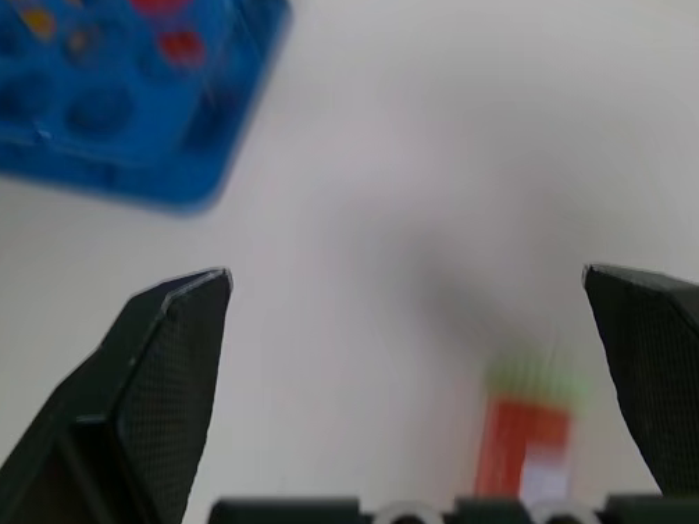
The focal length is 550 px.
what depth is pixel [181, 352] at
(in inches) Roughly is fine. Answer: approximately 3 in
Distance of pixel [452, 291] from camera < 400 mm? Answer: yep
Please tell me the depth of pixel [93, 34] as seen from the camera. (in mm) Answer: approximately 223 mm
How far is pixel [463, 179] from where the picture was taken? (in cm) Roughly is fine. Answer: approximately 23 cm
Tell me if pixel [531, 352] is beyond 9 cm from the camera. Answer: yep
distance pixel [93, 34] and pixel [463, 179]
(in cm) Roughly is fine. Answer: approximately 16 cm
